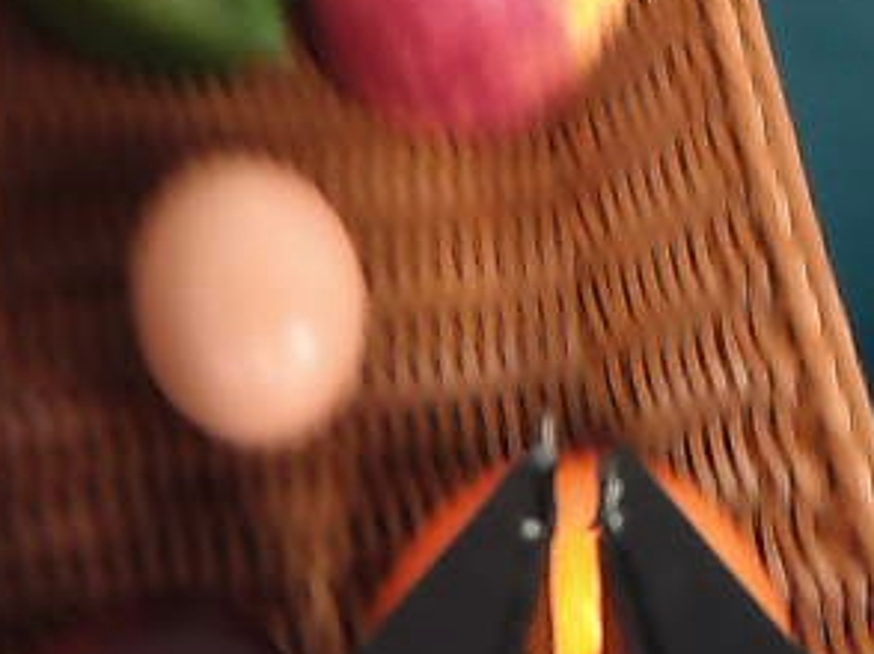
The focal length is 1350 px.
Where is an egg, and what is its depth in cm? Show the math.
Location: (245, 272)
Edge pixels: (249, 156), (249, 447)
Size in the image = 447 − 156 = 291 px
True size ≈ 5.8 cm
Distance from the camera = focal length × true size ÷ size in the image = 1350 × 5.8 ÷ 291 = 26.9 cm
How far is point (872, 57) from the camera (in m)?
0.40
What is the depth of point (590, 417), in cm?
30.9
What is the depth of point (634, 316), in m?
0.31
